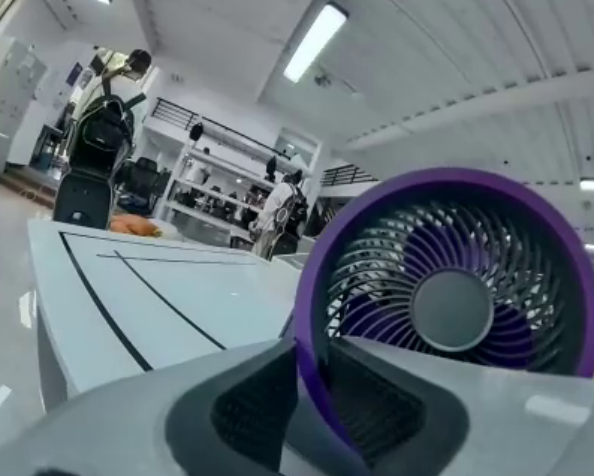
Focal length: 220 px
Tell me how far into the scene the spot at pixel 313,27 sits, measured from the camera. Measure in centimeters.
143.0cm
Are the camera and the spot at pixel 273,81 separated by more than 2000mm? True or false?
True
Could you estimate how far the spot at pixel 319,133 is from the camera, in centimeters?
390.7cm
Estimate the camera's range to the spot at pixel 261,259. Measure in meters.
0.724m
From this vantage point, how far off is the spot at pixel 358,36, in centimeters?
169.7cm
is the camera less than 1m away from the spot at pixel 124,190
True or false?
False
